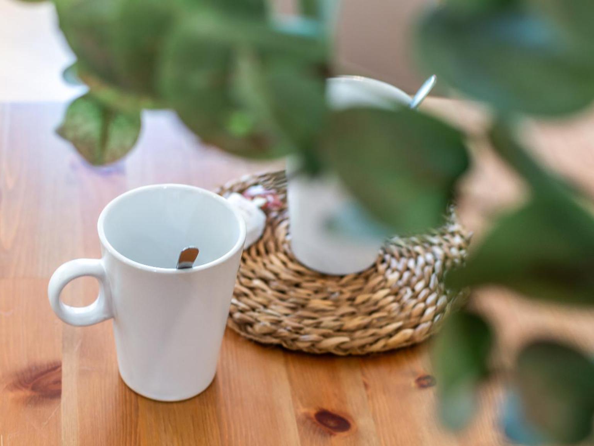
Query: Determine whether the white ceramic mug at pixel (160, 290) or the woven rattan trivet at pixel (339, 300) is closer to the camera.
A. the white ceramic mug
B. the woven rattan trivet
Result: A.
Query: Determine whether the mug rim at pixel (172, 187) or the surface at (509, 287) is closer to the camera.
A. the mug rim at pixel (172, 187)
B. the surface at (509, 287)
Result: B.
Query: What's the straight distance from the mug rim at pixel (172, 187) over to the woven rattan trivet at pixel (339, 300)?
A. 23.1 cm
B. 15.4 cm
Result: B.
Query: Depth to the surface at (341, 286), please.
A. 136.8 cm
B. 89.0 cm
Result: B.
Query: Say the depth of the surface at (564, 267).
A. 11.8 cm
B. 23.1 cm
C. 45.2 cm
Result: C.
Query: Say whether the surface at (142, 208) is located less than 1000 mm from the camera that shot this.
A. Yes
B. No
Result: A.
